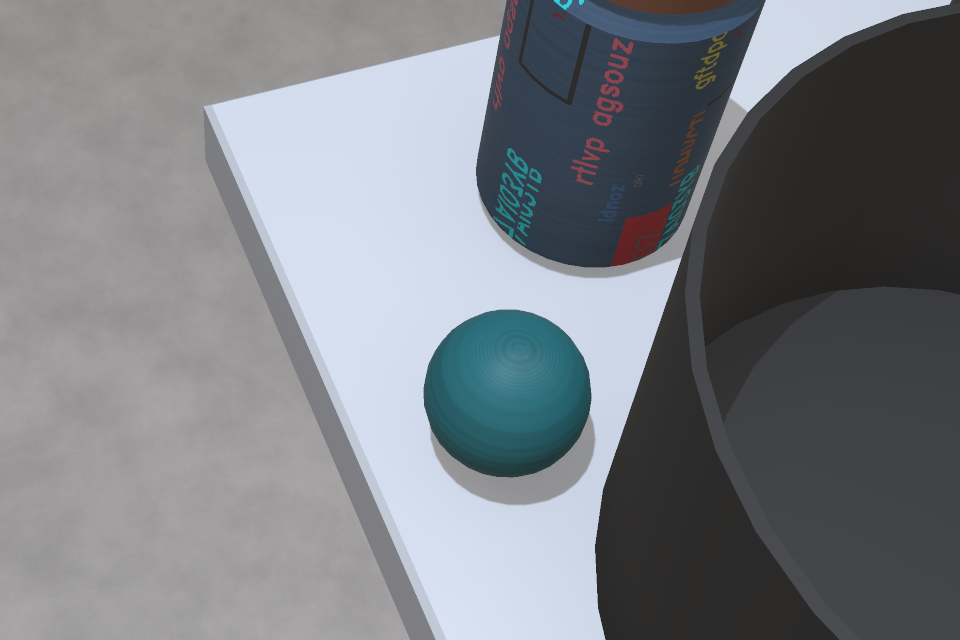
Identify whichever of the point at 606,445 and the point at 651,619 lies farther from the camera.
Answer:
The point at 606,445.
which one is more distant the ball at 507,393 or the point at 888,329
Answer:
The point at 888,329.
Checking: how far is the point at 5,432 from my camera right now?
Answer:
Approx. 47.7 in.
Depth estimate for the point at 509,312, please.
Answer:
Approx. 15.6 in.
